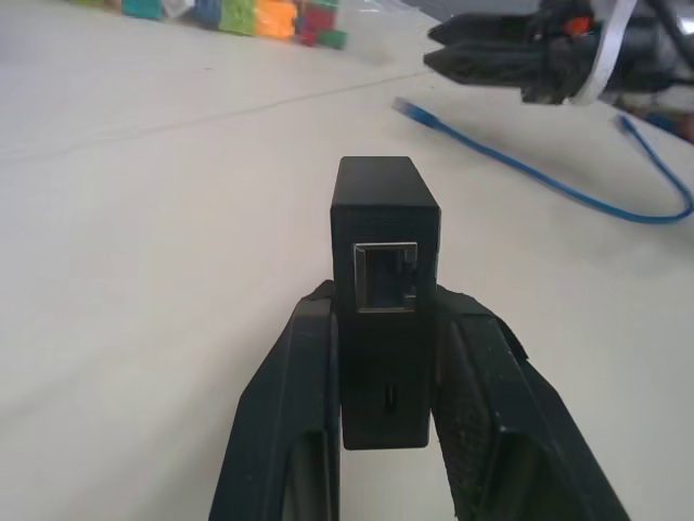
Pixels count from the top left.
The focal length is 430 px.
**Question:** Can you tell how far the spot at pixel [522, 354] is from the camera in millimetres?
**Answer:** 70 mm

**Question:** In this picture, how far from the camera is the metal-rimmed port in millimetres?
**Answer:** 79 mm

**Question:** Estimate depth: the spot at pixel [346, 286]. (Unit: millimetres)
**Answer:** 81 mm

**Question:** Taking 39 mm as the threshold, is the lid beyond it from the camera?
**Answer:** lid not found

